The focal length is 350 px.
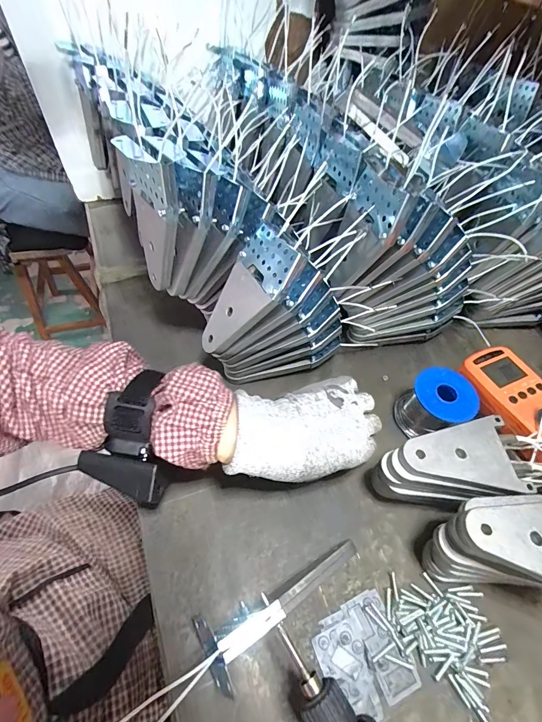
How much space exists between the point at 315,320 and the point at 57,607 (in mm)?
414

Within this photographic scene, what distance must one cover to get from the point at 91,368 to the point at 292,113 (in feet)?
1.188

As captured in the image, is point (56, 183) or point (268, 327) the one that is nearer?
point (268, 327)

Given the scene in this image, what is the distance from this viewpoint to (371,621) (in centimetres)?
28.5

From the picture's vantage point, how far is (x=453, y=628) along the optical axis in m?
0.283

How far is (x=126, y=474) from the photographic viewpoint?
278 mm

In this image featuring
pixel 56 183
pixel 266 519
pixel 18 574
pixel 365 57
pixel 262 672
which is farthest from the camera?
pixel 56 183

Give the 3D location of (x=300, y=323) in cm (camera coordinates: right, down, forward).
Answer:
(2.9, -3.7, 34.5)

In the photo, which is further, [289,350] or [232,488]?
[289,350]

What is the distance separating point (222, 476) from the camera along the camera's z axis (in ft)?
1.123

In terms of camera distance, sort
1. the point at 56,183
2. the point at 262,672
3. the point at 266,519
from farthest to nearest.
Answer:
the point at 56,183 → the point at 266,519 → the point at 262,672

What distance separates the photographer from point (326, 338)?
15.13 inches

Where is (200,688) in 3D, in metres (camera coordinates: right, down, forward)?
(-0.051, 0.240, 0.254)

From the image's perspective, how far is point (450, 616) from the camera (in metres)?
0.287

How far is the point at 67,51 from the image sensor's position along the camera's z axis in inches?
17.39

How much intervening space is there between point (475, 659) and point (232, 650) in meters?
0.204

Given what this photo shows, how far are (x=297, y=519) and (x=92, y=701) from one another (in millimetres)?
255

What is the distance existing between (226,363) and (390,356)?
213mm

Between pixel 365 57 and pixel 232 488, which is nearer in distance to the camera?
pixel 232 488

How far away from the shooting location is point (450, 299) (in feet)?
1.317

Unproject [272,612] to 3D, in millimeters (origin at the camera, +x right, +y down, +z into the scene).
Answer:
(1, 165, 227)

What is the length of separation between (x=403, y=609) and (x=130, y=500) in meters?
0.401

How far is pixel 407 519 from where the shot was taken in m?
0.335
